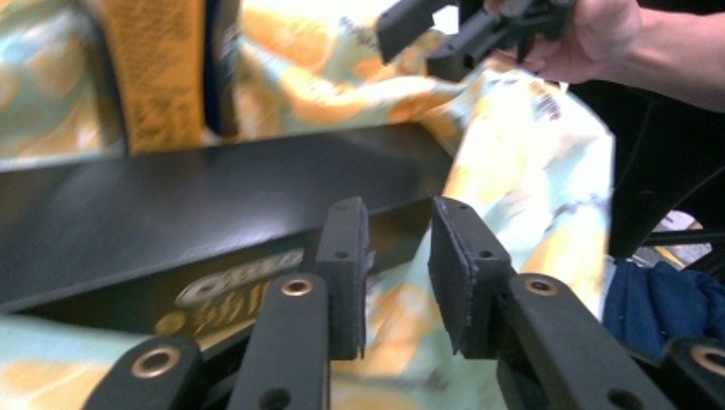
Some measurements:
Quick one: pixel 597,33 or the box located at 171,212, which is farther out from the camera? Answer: pixel 597,33
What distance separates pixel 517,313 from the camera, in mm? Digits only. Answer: 66
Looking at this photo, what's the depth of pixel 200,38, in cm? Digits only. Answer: 12.3
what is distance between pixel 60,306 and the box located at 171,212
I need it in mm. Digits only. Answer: 40
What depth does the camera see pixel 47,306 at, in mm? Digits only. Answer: 99
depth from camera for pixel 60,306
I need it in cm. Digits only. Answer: 10.1
